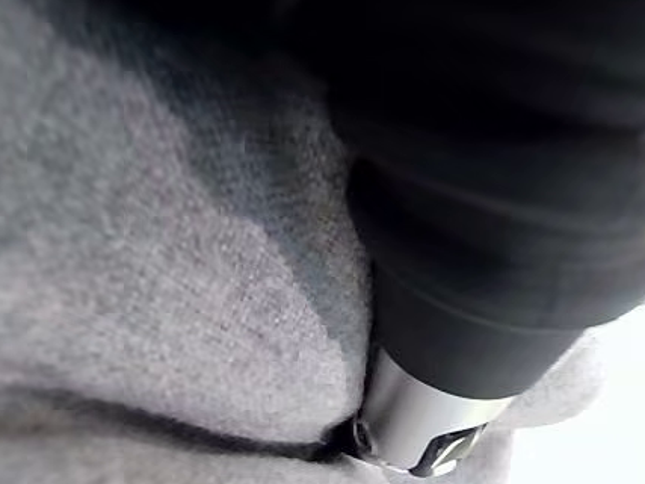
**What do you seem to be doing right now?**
Possibly handling or pressing into fabric

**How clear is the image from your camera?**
Rather soft and blurry, with deep shadows

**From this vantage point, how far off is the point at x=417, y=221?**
approx. 2.5 in

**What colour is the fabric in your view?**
The fabric is grey.

